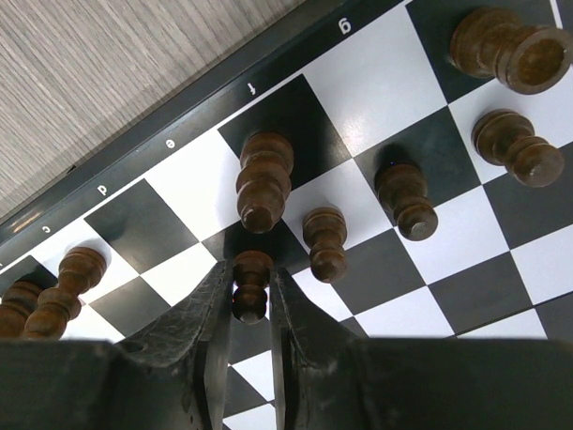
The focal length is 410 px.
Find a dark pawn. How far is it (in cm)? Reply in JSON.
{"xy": [507, 145], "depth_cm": 11.3}
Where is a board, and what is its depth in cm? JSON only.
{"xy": [529, 269], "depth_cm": 15.2}
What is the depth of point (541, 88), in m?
0.088
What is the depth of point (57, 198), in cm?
14.7
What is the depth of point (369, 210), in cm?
14.2
